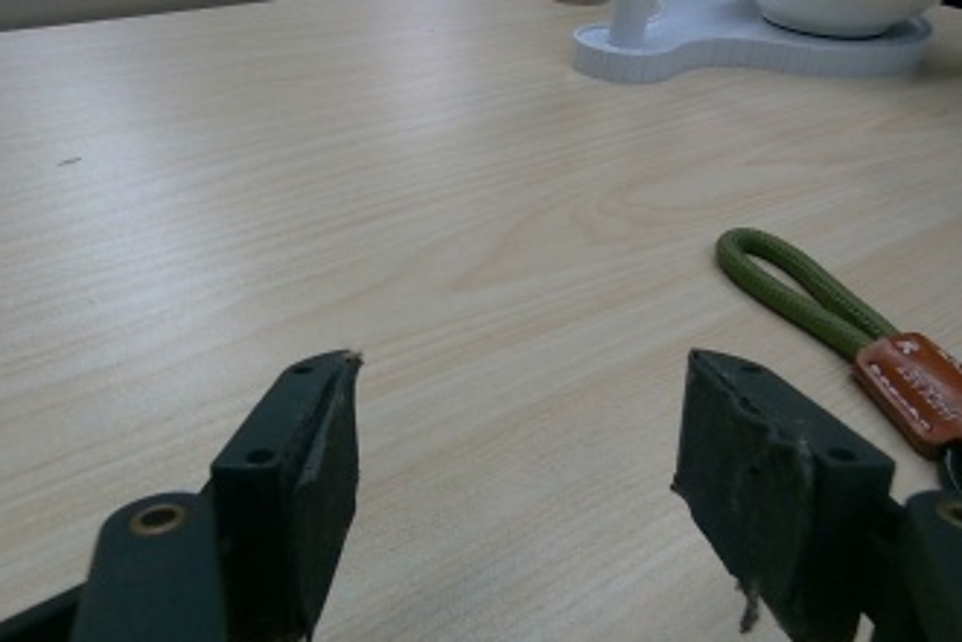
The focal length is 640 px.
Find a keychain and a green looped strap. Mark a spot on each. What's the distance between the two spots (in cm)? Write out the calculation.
Keychain: at (951, 415), depth ≈ 15.4 cm
Green looped strap: at (835, 316), depth ≈ 18.6 cm
Gap across the image ≈ 2.8 cm
Depth gap = 18.6 - 15.4 = 3.2 cm
Distance = √(gap across the image² + depth gap²) = √(2.8² + 3.2²) = 4.3 cm
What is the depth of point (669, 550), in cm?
13.6
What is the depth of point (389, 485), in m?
0.15
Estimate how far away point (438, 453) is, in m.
0.15
